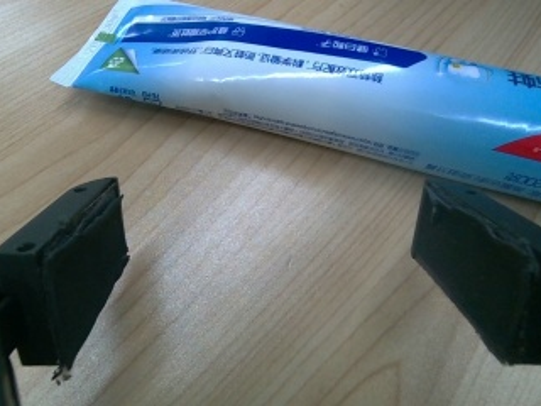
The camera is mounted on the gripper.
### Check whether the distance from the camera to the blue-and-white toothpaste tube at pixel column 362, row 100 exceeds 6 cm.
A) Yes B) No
A) Yes

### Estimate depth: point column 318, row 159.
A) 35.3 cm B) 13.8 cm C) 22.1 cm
B) 13.8 cm

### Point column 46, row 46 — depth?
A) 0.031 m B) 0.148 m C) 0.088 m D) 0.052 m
B) 0.148 m

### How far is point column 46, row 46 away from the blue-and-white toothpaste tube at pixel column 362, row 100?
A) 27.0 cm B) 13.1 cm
B) 13.1 cm

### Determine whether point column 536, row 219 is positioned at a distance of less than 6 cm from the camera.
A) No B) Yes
A) No

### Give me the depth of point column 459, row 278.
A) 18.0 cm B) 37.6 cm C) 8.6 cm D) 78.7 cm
C) 8.6 cm

